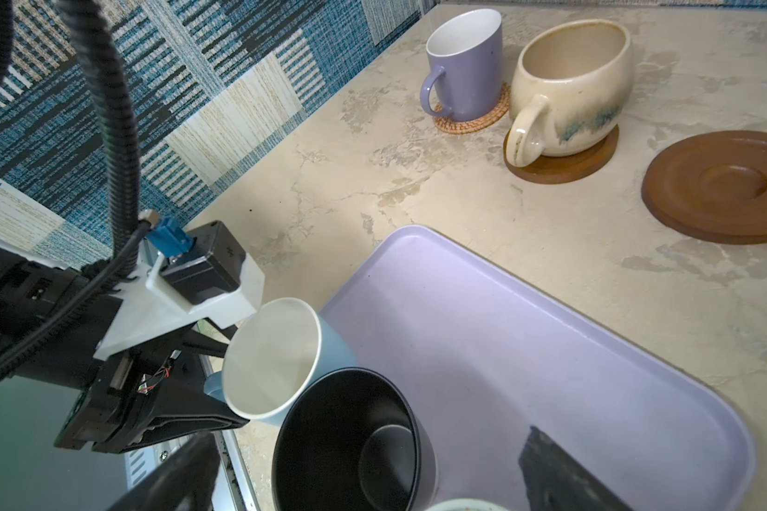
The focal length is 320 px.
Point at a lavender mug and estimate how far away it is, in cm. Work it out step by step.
Pixel: (460, 93)
Endpoints: (428, 59), (502, 68)
Size in the image = √((502 − 428)² + (68 − 59)²) = 75 px
Physical size ≈ 9.0 cm
Depth = focal length × physical size / size in the image = 320 × 9.0 / 75 = 38.4 cm
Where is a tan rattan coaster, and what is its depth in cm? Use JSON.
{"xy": [451, 126], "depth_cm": 43.5}
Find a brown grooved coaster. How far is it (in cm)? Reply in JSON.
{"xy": [732, 186], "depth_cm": 25.7}
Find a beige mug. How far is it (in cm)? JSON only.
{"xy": [571, 82], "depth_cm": 26.0}
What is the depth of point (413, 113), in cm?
49.2
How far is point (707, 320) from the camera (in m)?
0.226
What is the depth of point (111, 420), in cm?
17.5
